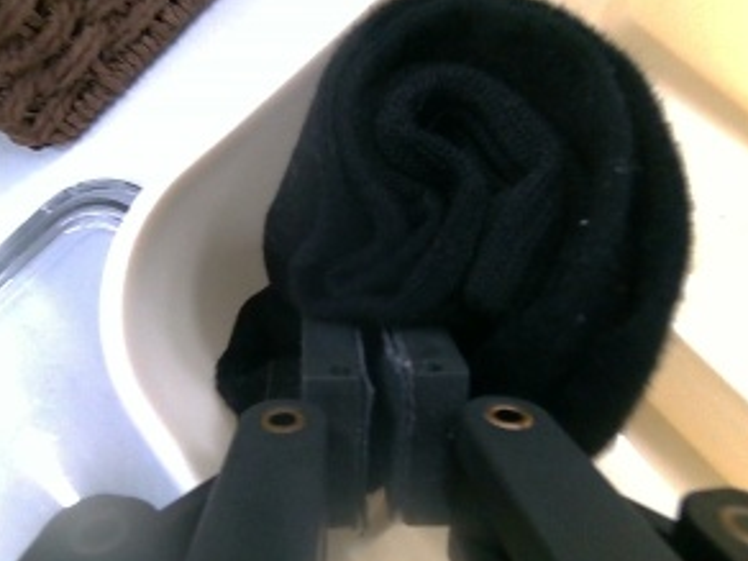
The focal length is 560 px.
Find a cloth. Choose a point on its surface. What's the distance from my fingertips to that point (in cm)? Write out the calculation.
Where the fingertips would meet: pixel (356, 328), depth ≈ 11.2 cm
Cloth: pixel (480, 211), depth ≈ 7.4 cm
Ahead = object depth - fingertip depth = 7.4 - 11.2 = -3.8 cm
Right of the fingertips ≈ 1.4 cm
Down from the fingertips ≈ -1.8 cm
Total distance = √(ahead² + right² + down²) = √((-3.8)² + 1.4² + (-1.8)²) = 4.4 cm
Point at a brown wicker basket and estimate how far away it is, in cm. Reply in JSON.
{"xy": [26, 57], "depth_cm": 14.5}
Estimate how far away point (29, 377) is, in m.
0.17
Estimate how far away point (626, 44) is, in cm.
13.9
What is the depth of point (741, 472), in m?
0.12
